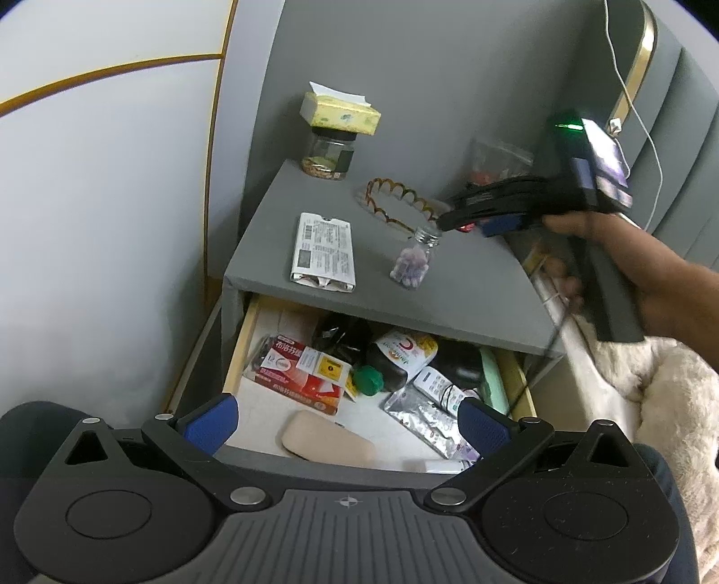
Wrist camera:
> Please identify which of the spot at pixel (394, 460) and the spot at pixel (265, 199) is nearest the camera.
The spot at pixel (394, 460) is the nearer one.
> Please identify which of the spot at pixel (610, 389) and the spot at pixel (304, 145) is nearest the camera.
The spot at pixel (610, 389) is the nearer one.
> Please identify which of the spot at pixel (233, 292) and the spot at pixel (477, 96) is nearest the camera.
The spot at pixel (233, 292) is the nearer one.
